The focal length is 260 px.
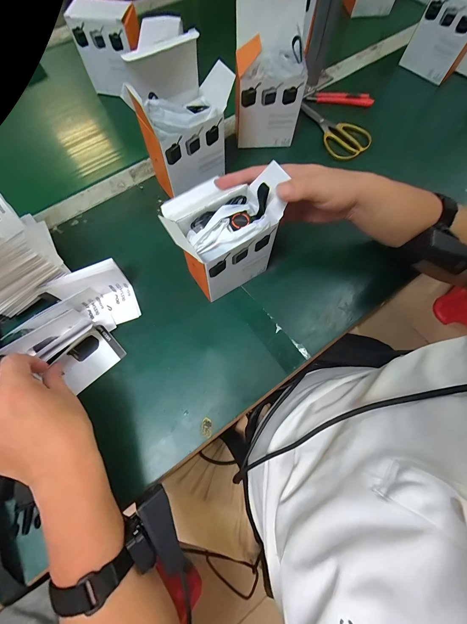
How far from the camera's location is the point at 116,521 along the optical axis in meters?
0.25

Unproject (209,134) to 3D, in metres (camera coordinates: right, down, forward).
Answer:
(-0.032, -0.244, 0.364)

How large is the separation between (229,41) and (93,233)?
0.36 metres

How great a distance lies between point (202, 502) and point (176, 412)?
195 mm

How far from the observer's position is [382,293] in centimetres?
38.3

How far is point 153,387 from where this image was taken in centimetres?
33.9

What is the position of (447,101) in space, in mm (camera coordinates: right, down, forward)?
(459, -452, 568)

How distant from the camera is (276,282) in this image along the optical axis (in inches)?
15.53

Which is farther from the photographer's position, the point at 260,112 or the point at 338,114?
the point at 338,114

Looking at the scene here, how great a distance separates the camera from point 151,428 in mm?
323

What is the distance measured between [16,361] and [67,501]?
0.13m

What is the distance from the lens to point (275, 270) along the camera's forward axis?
0.40 meters

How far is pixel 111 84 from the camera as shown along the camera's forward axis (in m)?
0.50

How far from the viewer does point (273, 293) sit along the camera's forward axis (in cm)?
39.0

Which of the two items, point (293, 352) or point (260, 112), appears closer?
point (293, 352)

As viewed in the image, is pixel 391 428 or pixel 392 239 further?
pixel 392 239

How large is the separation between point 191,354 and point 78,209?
0.30m

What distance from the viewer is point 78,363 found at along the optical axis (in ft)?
1.12

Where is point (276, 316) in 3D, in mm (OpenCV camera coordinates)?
(60, 7, 372)

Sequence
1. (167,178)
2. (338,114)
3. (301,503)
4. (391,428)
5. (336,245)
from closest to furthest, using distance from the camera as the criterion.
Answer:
(391,428)
(301,503)
(167,178)
(336,245)
(338,114)

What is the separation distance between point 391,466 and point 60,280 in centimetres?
39.6

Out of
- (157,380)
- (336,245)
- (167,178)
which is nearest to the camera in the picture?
(157,380)

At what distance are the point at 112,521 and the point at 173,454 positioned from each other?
0.271 ft
